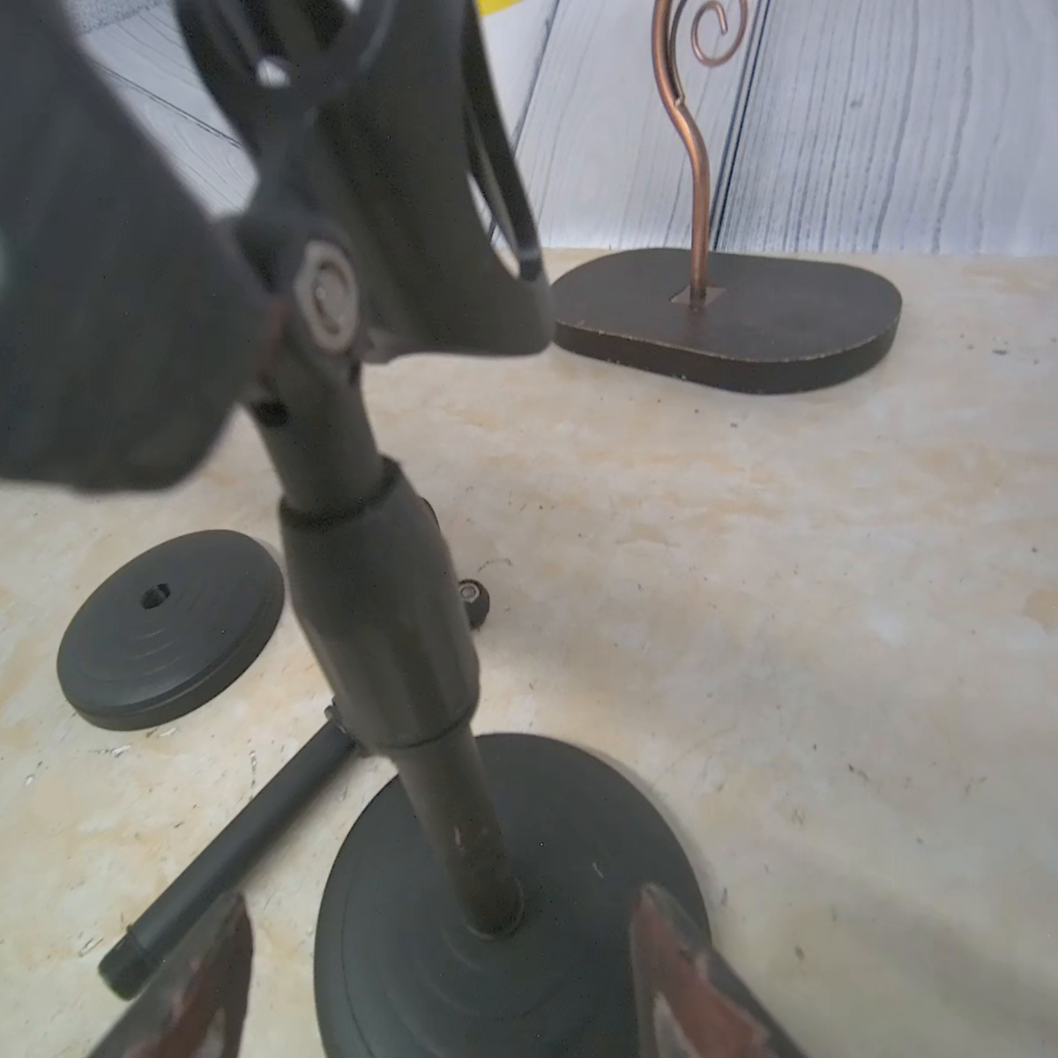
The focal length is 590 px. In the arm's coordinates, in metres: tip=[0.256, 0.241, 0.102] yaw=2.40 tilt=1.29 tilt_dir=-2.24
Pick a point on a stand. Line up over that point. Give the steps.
Stand: pixel (376, 622)
Where the gripper would land: (519, 1020)
Offset right in the picture ≈ 0.000 m
Offset up in the picture ≈ 0.018 m
Picture right, in the arm's axes = (cos(yaw), sin(yaw)) = (cos(2.40), sin(2.40)) = (-0.737, 0.675)
Picture up, in the arm's axes = (-sin(yaw), cos(yaw)) = (-0.675, -0.737)
Move = offset right × picture right + offset up × picture up = 0.000 × (-0.737, 0.675) + 0.018 × (-0.675, -0.737) = (-0.012, -0.013) m
New position = tip + move = (0.256, 0.241) + (-0.012, -0.013) = (0.244, 0.228) m
Length of the move = √((-0.012)² + (-0.013)²) = 0.018 m
Lined up to begin with (within 0.02 m)? 0.018 < 0.02, so yes
